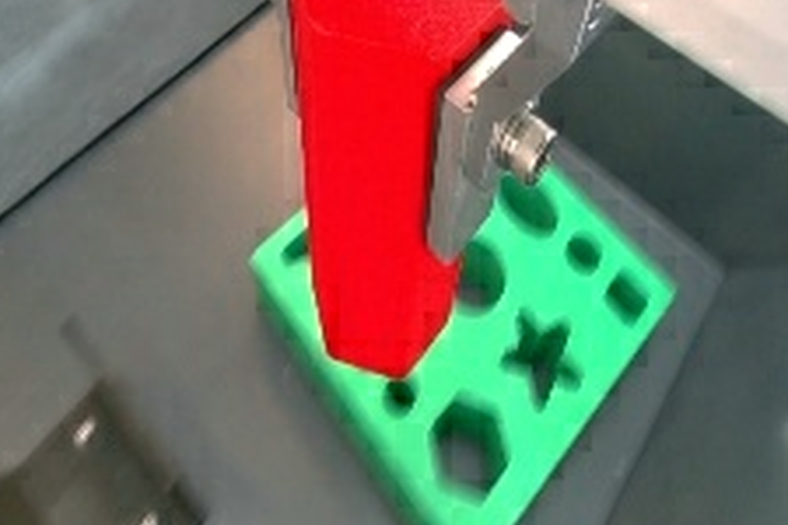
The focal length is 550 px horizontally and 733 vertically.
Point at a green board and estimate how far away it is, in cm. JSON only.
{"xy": [555, 302], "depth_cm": 40.4}
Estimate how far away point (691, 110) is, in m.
0.445
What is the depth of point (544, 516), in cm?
38.8
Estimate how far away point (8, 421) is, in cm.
41.0
